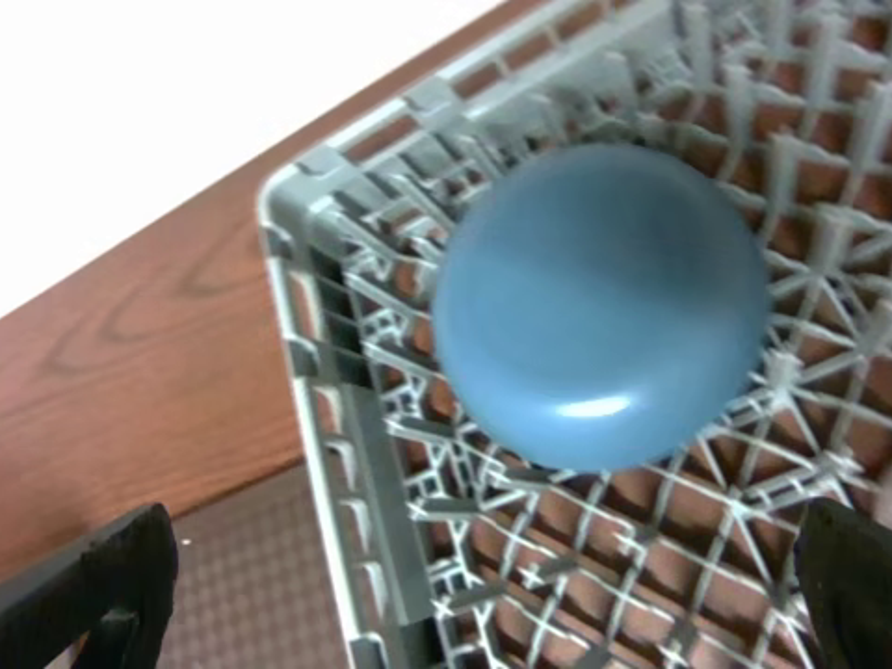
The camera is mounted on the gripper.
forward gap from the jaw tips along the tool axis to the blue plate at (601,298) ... 22cm
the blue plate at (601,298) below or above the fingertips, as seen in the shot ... above
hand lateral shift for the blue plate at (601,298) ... 6cm to the right
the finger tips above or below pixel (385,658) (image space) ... above
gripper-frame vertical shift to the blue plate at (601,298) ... 4cm down
